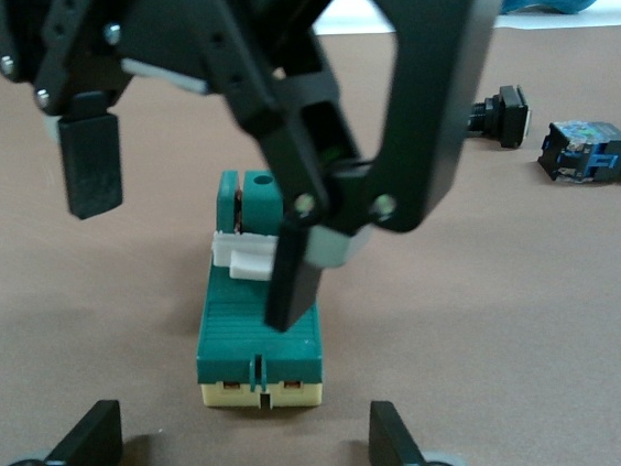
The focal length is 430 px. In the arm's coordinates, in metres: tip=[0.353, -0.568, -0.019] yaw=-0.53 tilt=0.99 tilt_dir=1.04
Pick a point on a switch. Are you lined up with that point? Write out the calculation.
Switch: at (260, 338)
Going straight down, the gripper lands at: (245, 427)
Offset right in the image ≈ 0.007 m
Offset up in the image ≈ 0.009 m
Image right, in the arm's axes = (cos(yaw), sin(yaw)) = (cos(-0.53), sin(-0.53)) = (0.863, -0.506)
Image up, in the arm's axes = (-sin(yaw), cos(yaw)) = (0.506, 0.863)
Move = offset right * image right + offset up * image up = 0.007 * (0.863, -0.506) + 0.009 * (0.506, 0.863) = (0.011, 0.004) m
New position = tip + move = (0.353, -0.568) + (0.011, 0.004) = (0.364, -0.564) m
Length of the move = sqrt(0.011^2 + 0.004^2) = 0.012 m
Lined up (within 0.02 m)? 0.012 < 0.02, so yes
